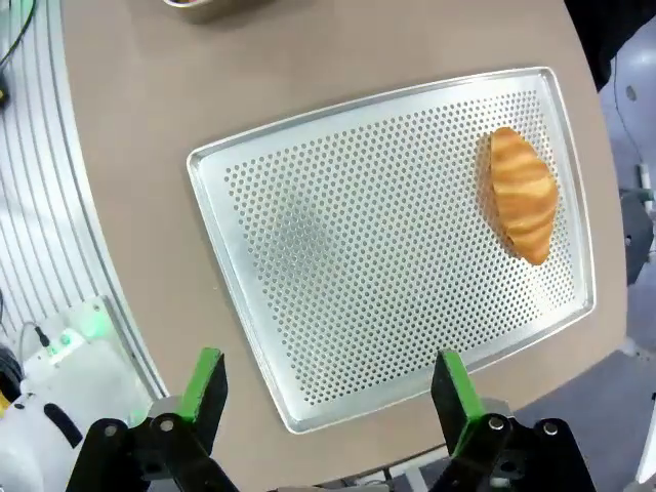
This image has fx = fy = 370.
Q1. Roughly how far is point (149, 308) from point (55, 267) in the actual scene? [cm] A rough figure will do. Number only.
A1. 26

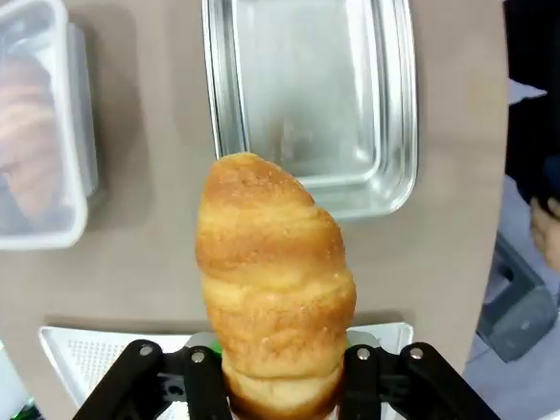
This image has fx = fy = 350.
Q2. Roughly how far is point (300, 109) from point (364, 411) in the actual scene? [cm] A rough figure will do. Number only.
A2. 22

